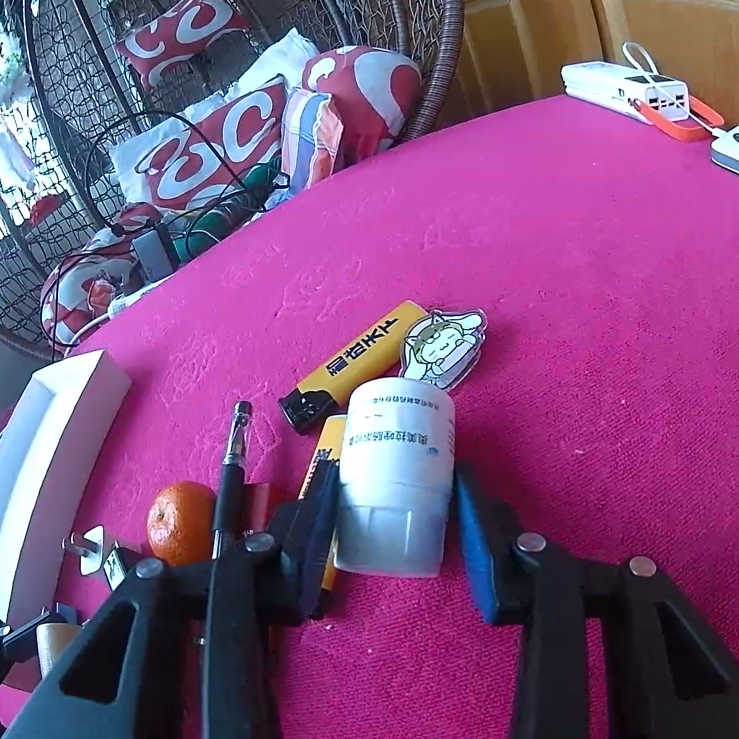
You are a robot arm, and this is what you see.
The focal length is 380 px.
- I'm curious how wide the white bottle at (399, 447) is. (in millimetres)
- Around 33 millimetres.
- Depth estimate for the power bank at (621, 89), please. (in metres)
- Around 0.238 metres.
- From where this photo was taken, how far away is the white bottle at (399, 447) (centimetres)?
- Around 10.5 centimetres.
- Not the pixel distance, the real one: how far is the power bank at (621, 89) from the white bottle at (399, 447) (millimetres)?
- Around 383 millimetres.
